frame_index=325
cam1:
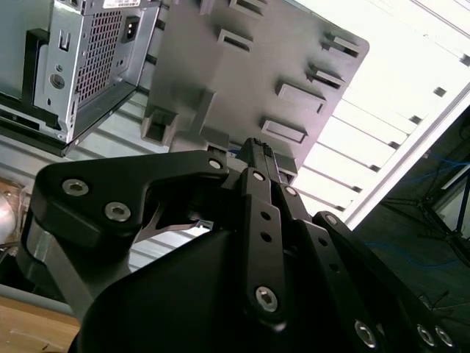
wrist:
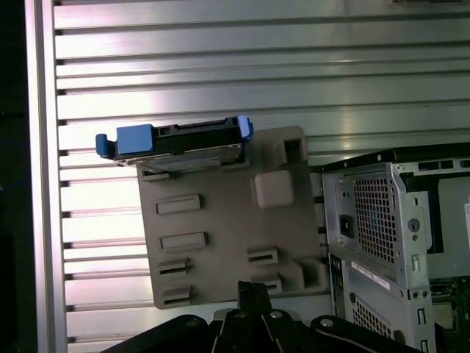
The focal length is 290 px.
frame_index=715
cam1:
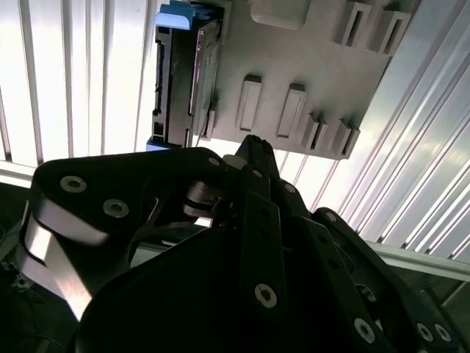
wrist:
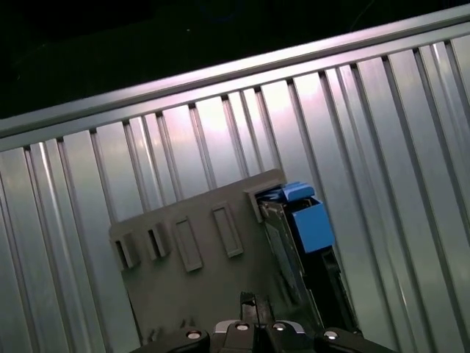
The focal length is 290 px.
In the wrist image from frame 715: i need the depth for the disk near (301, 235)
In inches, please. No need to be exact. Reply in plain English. Estimated at 7 inches.
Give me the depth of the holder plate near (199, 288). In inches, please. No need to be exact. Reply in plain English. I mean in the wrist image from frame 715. That's 13 inches.
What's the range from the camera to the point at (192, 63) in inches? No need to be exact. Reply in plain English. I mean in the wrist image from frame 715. I'd estimate 40 inches.
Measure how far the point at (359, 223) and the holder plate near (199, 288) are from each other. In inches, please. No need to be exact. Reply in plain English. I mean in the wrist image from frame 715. Roughly 8 inches in a straight line.
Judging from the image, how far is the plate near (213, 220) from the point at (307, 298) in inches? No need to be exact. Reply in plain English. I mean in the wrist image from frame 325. Straight line: 6 inches.
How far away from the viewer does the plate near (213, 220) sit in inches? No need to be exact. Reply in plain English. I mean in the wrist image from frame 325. 14 inches.
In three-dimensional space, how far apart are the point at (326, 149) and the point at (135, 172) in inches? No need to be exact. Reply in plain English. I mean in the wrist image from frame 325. 10 inches
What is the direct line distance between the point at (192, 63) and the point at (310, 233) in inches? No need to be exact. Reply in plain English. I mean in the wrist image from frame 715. Looks like 39 inches.
